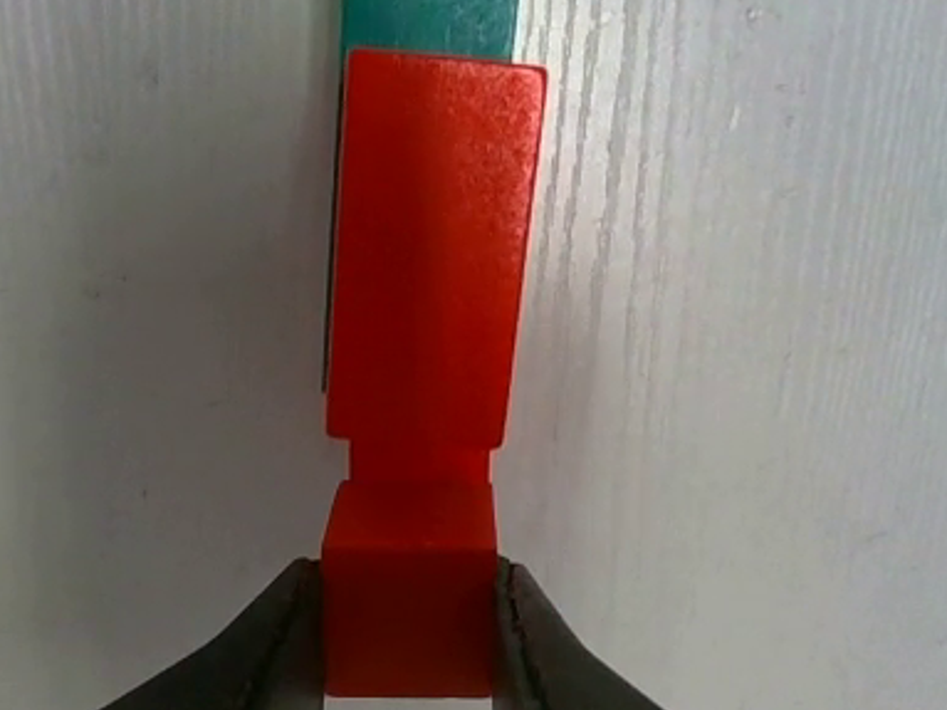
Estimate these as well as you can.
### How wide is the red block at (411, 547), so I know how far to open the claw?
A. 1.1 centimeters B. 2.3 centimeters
B

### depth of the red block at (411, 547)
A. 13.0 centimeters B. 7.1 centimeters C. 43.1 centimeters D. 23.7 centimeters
A

